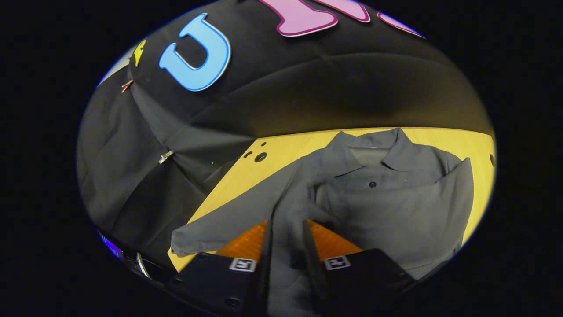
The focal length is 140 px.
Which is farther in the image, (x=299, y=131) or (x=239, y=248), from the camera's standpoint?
(x=299, y=131)

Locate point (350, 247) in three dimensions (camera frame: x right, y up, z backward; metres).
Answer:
(0.048, -0.067, -0.073)

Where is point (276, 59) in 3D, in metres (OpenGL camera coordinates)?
(-0.015, 0.258, -0.235)

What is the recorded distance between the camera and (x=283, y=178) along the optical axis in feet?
1.18

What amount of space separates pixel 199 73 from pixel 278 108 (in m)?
0.30

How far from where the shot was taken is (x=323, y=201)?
0.27 meters

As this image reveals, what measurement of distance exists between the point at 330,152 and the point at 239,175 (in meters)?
0.33

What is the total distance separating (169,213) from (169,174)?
28.4 centimetres

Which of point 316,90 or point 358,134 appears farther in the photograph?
point 358,134

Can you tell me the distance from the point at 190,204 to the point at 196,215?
1.367ft

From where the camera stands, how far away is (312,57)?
207 mm

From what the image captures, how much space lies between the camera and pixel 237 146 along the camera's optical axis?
704mm

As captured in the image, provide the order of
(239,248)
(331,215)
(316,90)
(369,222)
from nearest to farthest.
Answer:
(239,248) → (369,222) → (331,215) → (316,90)

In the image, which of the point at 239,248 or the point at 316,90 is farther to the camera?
the point at 316,90

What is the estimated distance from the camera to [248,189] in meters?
0.39

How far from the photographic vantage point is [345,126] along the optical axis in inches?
15.20

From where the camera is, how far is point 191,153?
690 millimetres

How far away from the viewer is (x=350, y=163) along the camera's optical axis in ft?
0.99

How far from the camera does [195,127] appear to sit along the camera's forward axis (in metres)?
0.62

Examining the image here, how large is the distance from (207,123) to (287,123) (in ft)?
1.31

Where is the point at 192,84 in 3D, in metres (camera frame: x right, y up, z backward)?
(-0.307, 0.300, -0.339)

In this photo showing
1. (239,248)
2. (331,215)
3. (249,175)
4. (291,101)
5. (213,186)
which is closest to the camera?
(239,248)

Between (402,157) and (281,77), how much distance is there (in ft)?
1.14
